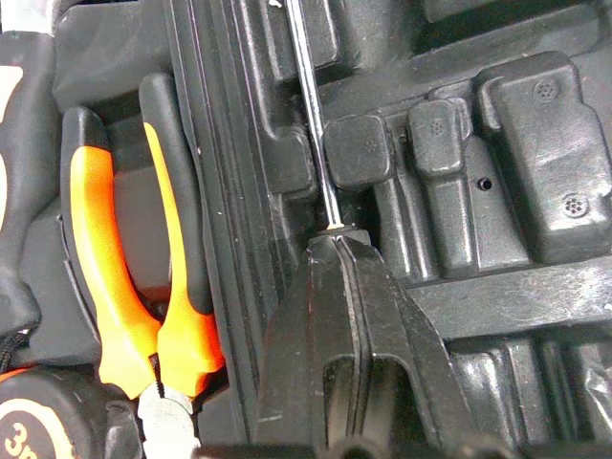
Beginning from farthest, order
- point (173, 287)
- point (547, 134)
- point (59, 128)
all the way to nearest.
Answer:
1. point (59, 128)
2. point (173, 287)
3. point (547, 134)

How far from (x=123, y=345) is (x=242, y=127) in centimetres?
7.7

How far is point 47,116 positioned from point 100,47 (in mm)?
35

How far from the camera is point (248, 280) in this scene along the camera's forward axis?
0.10 m

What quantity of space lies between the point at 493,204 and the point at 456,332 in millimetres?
35

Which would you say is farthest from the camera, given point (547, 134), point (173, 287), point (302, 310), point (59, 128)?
point (59, 128)

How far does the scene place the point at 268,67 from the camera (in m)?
0.11

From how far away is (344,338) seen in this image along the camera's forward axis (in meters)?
0.06

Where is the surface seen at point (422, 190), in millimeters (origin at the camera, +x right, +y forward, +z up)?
(31, 102, 11)

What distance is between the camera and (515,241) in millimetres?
95

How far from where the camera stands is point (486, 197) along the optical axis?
9.7cm

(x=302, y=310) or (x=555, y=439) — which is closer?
(x=302, y=310)

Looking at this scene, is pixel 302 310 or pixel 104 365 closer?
pixel 302 310

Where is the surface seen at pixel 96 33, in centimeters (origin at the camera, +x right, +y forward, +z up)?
(-7.5, 13.2, 7.0)

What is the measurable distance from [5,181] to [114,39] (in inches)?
2.60

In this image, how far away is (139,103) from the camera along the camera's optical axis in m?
0.13

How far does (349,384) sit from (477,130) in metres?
0.07

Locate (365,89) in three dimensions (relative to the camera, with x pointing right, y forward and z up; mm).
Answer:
(18, 117, 44)

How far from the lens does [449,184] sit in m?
0.10

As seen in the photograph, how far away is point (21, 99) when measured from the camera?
0.14m

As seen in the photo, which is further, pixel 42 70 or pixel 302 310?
pixel 42 70

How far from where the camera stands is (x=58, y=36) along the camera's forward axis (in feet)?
0.46

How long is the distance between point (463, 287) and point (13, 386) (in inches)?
5.72
